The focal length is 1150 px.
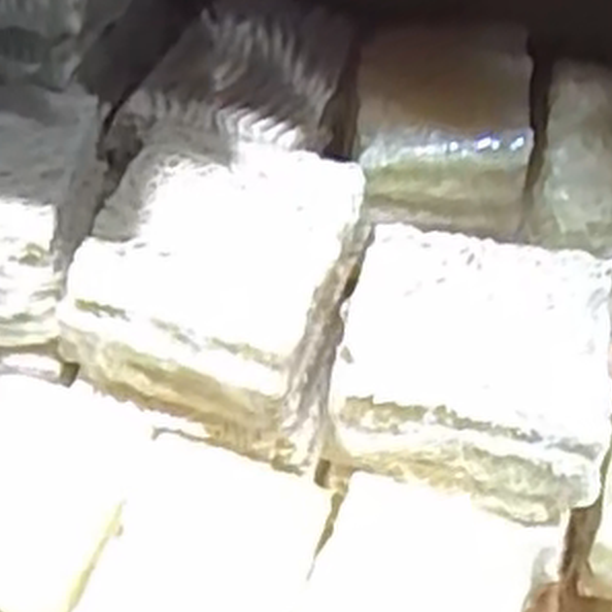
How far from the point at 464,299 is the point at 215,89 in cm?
18.4

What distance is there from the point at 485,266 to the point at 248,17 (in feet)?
0.696

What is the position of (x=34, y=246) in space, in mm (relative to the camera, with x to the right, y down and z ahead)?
(-124, -27, 521)

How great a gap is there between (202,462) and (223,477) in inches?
0.54

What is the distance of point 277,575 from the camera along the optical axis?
0.485 meters

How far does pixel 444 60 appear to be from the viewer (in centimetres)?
63.9

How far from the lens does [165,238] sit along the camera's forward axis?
53.5 centimetres

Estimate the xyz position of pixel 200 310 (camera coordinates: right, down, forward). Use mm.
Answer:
(-47, 2, 510)

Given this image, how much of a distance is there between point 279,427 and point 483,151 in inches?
6.55

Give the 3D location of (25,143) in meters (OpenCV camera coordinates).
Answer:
(-0.138, -0.080, 0.567)

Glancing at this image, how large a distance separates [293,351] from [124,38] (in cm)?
24.8

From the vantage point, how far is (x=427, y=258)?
1.831 ft

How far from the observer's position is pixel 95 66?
25.79 inches

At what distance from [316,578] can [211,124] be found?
0.811ft

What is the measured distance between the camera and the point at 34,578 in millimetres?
485

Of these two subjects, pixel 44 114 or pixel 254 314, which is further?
pixel 44 114

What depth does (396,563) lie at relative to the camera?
48.8cm

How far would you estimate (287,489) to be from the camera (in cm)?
52.1

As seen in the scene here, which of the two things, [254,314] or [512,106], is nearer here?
[254,314]

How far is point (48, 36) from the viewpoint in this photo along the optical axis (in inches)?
23.35

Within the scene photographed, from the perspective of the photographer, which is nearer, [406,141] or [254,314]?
[254,314]
